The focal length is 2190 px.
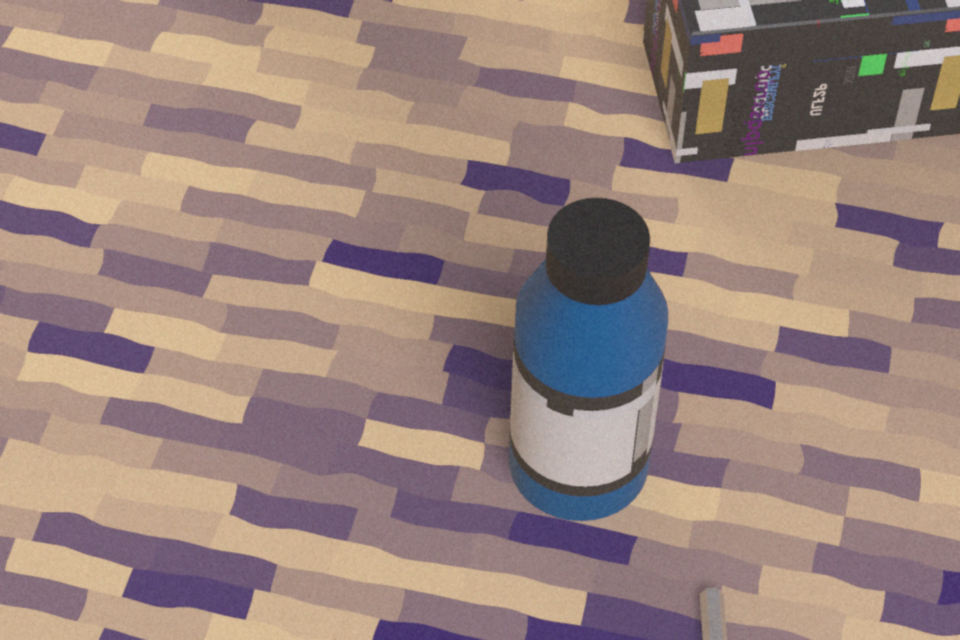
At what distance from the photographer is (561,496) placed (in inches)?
27.69

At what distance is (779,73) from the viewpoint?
775 millimetres

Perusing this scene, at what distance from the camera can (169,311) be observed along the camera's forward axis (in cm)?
76.3

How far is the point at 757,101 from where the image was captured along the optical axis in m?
0.785

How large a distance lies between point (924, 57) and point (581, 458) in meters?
0.210

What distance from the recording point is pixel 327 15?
851 mm

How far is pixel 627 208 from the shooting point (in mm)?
640

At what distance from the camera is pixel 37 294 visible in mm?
767

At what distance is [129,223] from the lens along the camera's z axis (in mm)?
787

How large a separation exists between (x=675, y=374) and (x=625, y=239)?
0.414 ft

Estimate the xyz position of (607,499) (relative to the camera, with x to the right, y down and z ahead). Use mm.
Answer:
(41, 58, 706)

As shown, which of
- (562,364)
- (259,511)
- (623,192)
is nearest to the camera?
(562,364)

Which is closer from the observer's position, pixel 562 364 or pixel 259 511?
pixel 562 364

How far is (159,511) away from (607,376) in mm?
163

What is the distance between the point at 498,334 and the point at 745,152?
123mm

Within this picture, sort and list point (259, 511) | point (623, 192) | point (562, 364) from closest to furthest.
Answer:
1. point (562, 364)
2. point (259, 511)
3. point (623, 192)

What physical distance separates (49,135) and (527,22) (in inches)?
7.41

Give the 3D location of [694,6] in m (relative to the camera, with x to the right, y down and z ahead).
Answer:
(0.074, -0.109, 0.760)

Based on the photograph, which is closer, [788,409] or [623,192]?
[788,409]

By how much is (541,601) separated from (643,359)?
94mm

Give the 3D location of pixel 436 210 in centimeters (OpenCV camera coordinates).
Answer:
(-1.6, -4.0, 79.2)

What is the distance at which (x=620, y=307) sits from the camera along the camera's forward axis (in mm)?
639

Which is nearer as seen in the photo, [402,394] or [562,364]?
[562,364]
